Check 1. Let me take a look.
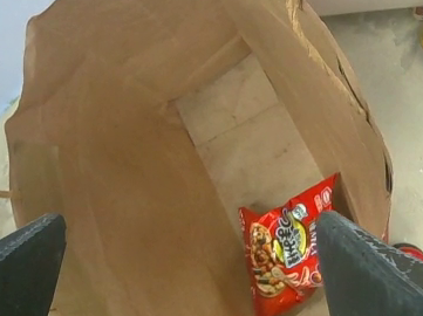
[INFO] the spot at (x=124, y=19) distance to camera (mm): 358
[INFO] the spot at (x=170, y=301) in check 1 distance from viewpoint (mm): 359
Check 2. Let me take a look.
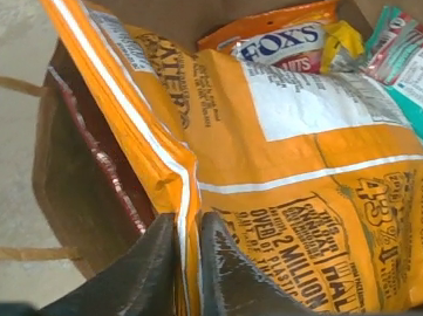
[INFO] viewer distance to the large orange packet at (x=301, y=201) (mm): 214
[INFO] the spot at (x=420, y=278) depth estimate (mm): 253
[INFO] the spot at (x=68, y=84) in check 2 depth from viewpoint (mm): 187
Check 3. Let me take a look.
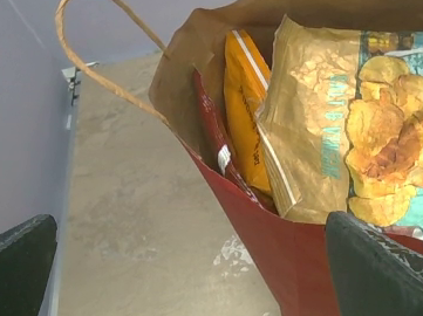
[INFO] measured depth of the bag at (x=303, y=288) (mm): 290
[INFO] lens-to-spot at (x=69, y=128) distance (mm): 715
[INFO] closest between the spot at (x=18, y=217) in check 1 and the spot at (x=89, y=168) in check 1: spot at (x=18, y=217) in check 1
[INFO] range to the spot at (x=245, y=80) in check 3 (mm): 382
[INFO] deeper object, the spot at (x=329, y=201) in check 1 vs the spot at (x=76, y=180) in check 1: spot at (x=329, y=201) in check 1
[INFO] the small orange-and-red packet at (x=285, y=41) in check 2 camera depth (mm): 396
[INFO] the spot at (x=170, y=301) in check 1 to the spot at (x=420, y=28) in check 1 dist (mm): 364
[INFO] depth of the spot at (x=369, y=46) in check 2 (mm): 361
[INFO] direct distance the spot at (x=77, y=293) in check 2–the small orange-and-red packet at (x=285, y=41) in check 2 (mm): 348
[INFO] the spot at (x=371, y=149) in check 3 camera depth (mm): 318
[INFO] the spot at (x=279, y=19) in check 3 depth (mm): 382
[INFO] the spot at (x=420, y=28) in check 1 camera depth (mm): 463
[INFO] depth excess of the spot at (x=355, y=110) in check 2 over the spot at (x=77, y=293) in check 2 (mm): 175
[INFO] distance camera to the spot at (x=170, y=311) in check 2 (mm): 118
